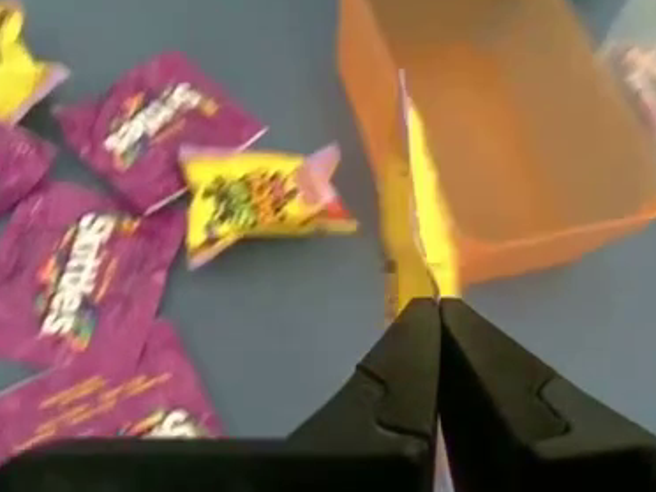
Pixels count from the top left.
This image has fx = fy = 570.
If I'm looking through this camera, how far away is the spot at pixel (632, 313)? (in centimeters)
30.6 cm.

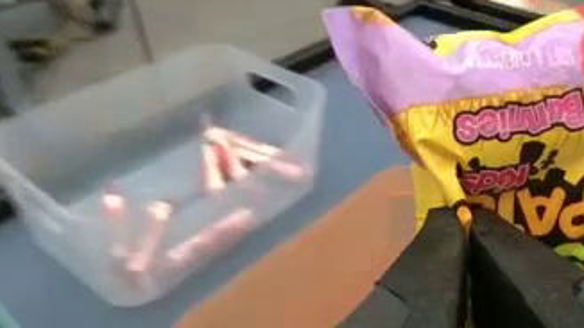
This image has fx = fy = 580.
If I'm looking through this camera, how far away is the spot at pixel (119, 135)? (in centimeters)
49.0 cm.

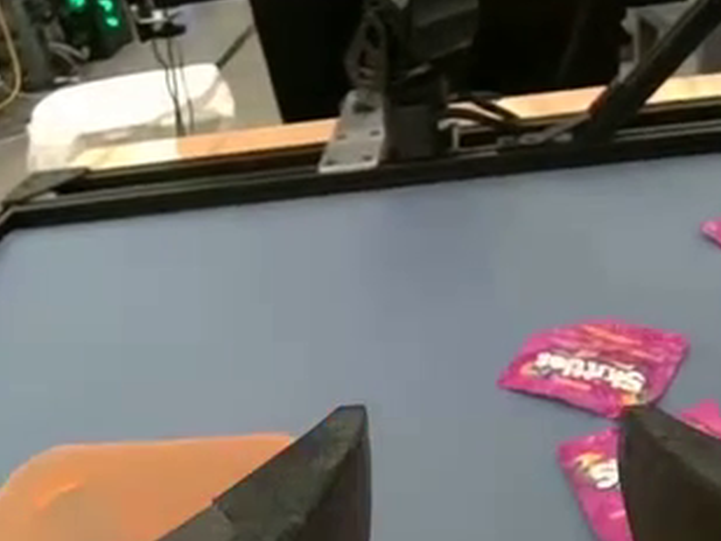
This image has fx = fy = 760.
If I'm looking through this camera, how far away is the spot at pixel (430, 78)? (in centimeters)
60.4 cm.

